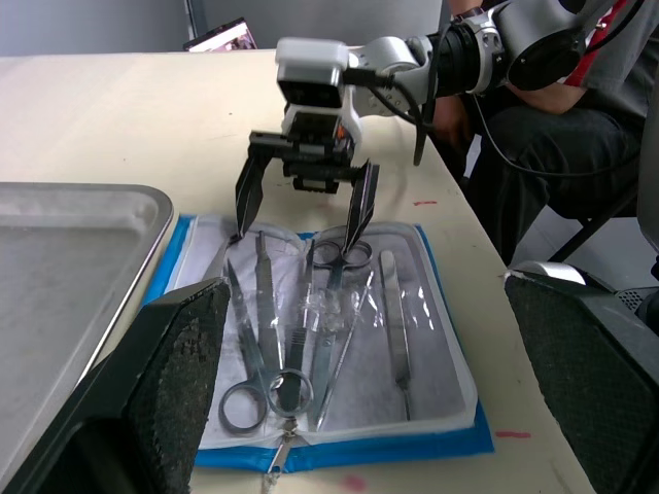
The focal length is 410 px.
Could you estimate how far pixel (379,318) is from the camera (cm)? 24
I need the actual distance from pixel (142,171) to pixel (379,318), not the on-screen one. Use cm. 29
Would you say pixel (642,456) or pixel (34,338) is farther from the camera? pixel (34,338)
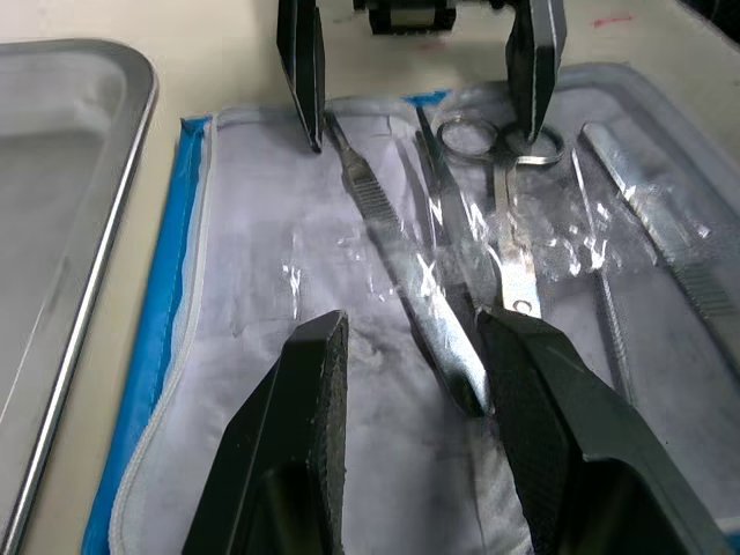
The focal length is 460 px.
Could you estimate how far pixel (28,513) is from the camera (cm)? 10
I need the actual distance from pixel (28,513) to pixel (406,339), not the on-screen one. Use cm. 10
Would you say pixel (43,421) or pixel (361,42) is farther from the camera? pixel (361,42)
